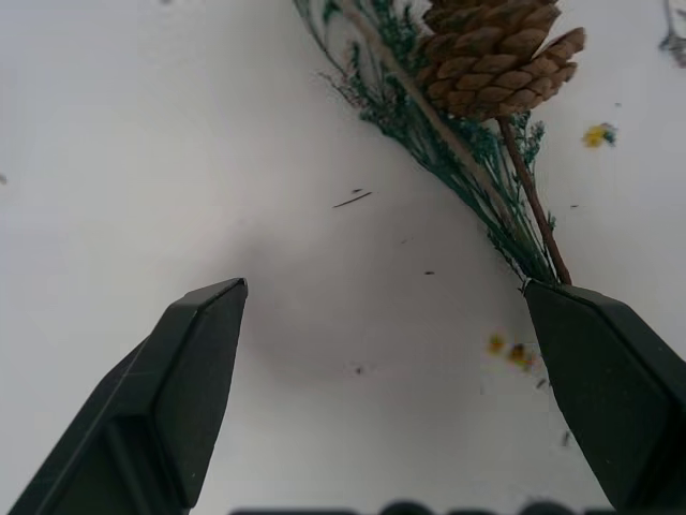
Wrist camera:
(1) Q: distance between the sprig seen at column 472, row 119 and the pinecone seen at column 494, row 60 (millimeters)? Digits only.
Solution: 16
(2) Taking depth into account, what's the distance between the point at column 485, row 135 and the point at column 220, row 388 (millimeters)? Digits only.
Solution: 93
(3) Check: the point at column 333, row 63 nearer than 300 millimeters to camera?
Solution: yes
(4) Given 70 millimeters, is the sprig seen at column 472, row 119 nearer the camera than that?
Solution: no
